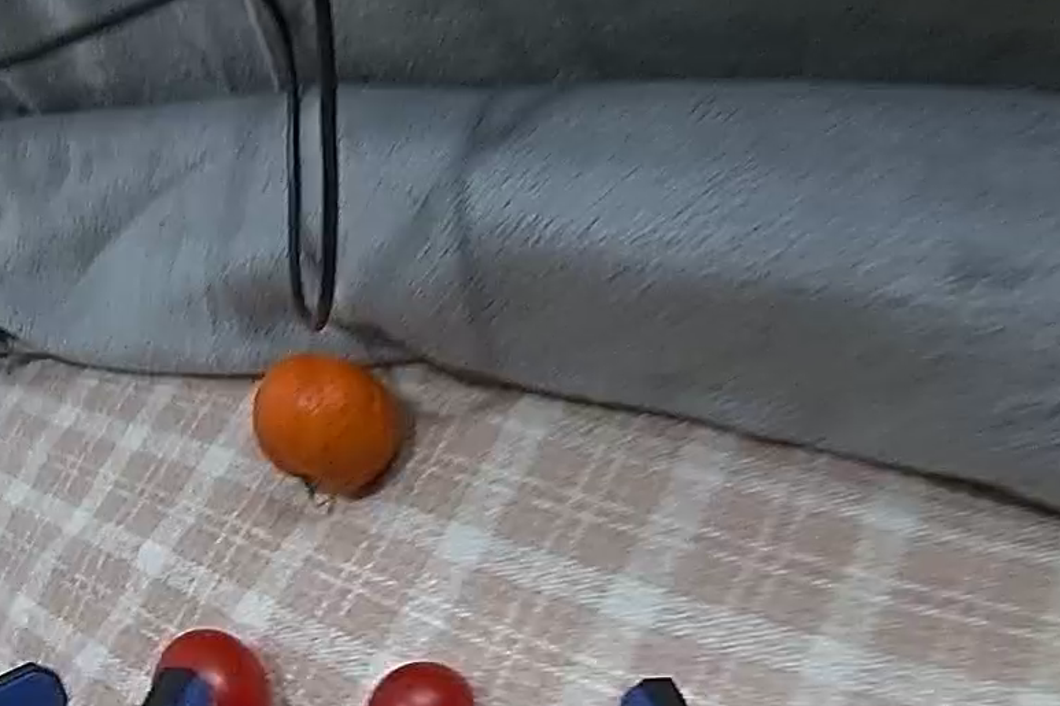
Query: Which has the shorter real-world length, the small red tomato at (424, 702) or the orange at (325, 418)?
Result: the small red tomato
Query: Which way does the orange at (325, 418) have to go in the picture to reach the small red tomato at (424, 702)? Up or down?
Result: down
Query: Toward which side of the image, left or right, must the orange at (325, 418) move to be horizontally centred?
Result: right
